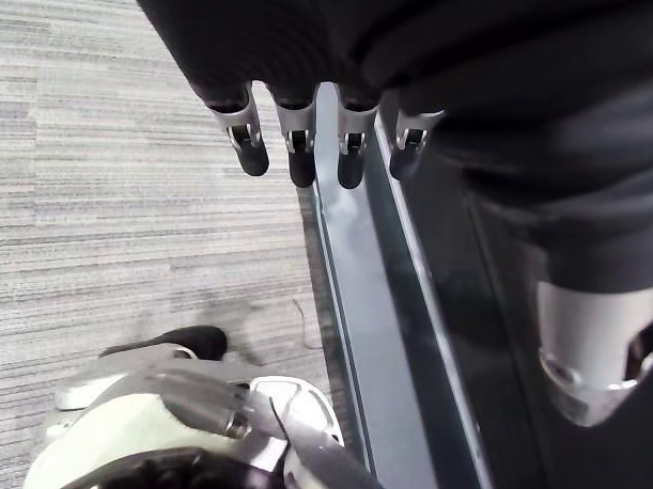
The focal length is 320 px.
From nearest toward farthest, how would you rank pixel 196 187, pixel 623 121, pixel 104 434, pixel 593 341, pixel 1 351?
1. pixel 623 121
2. pixel 593 341
3. pixel 104 434
4. pixel 1 351
5. pixel 196 187

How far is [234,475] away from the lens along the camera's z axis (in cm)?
10.5

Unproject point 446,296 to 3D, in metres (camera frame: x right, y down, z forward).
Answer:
(0.217, 0.094, 0.574)

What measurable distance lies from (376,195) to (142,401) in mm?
523

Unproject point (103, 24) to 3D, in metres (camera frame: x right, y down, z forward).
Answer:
(-0.448, -0.442, 0.685)

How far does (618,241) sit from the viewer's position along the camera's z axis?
0.063 meters

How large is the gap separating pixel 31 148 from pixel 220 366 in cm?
63.6

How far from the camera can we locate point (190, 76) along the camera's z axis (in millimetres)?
88

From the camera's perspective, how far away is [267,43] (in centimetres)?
7.3

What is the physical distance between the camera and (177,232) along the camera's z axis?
602 millimetres

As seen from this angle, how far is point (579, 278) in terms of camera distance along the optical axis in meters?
0.072

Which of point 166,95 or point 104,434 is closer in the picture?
point 104,434

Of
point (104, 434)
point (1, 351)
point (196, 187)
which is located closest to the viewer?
point (104, 434)

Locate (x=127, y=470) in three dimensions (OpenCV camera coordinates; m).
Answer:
(-0.064, 0.073, 0.103)

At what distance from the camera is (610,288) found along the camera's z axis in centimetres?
7.0

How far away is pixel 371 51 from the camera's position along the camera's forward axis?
6.6cm

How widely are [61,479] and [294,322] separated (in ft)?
1.696

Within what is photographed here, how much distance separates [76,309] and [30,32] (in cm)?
54.0

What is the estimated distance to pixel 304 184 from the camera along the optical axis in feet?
0.563

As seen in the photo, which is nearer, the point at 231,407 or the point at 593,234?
the point at 593,234

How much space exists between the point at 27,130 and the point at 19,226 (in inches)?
6.91

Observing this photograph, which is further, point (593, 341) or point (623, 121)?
point (593, 341)
